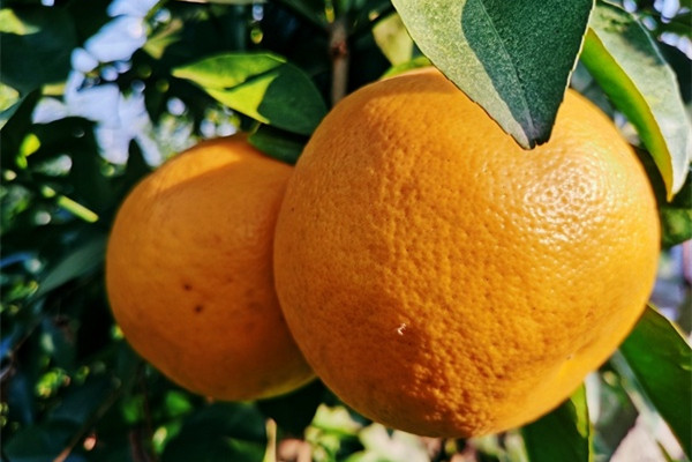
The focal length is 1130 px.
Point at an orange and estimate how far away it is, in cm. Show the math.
Pixel: (461, 258)
Endpoints: (275, 258), (655, 258)
Size in pixels = 655 − 275 = 380 px
True size ≈ 8.0 cm
Distance from the camera = focal length × true size ÷ size in pixels = 1130 × 8.0 ÷ 380 = 23.8 cm
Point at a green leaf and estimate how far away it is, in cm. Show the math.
Pixel: (260, 89)
Endpoints: (179, 67), (325, 112)
Size in pixels = √((325 − 179)² + (112 − 67)²) = 153 px
True size ≈ 3.9 cm
Distance from the camera = focal length × true size ÷ size in pixels = 1130 × 3.9 ÷ 153 = 28.8 cm
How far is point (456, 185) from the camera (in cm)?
23.4
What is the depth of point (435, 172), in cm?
23.6
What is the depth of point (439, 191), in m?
0.235
